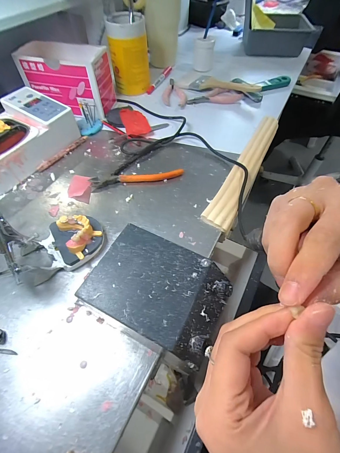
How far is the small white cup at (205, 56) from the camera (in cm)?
61.6
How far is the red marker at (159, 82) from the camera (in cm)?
58.1
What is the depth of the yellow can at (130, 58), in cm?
51.4
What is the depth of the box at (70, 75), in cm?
46.7
